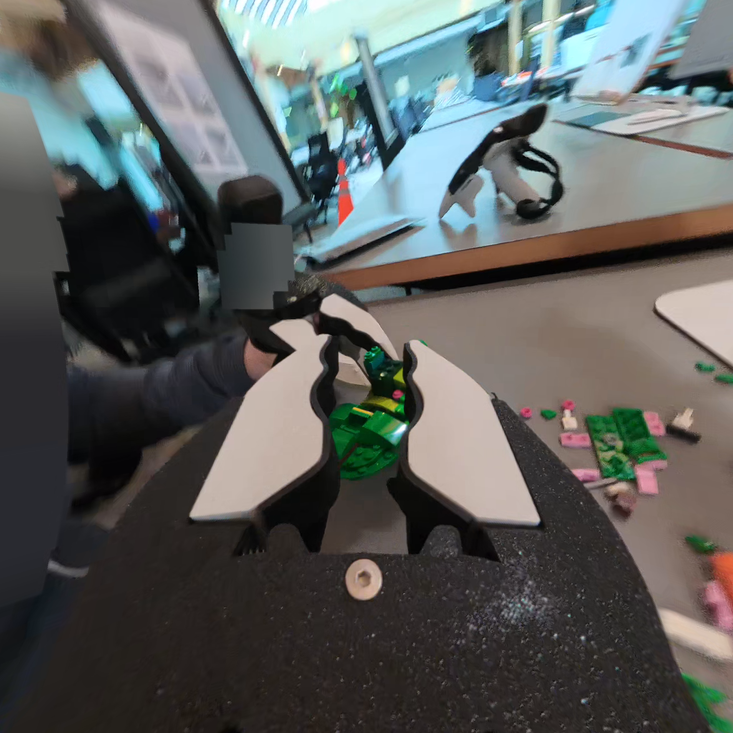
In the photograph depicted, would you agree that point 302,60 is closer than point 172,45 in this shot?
No

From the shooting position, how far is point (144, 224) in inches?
60.34

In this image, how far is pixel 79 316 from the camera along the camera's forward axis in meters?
1.533

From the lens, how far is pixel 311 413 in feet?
0.284

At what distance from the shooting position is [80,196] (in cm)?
136.1

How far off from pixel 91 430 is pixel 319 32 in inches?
256.00

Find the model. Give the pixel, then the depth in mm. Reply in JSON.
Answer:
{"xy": [369, 436], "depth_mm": 191}

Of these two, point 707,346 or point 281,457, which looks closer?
point 281,457

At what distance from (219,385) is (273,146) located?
0.375 m

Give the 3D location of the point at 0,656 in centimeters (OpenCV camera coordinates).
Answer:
(-19.3, 15.4, 16.3)

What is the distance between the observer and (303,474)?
0.070m

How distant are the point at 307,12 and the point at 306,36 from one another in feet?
0.782

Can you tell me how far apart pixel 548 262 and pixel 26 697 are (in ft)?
1.882

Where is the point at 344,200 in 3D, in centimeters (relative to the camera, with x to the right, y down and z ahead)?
(-21.3, -159.8, 299.4)

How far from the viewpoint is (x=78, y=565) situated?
22.1 cm

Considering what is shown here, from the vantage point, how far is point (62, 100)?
3.753 metres

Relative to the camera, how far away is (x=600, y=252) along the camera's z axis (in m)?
0.377

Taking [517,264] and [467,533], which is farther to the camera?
[517,264]
